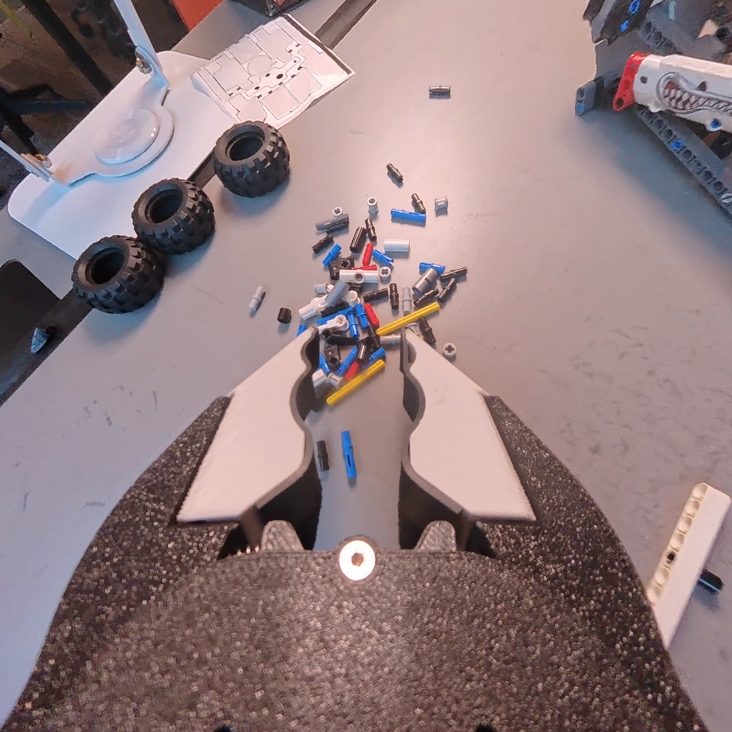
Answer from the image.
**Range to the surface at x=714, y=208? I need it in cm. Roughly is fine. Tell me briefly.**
The range from the camera to the surface at x=714, y=208 is 17 centimeters.

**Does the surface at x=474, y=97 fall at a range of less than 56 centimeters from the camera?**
Yep.

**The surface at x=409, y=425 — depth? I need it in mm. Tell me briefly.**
From the viewpoint of this photo, the surface at x=409, y=425 is 167 millimeters away.

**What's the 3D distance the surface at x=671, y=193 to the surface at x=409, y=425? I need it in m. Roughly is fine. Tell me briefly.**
The distance from the surface at x=671, y=193 to the surface at x=409, y=425 is 0.21 meters.

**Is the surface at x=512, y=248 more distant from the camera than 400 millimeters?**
Nope.

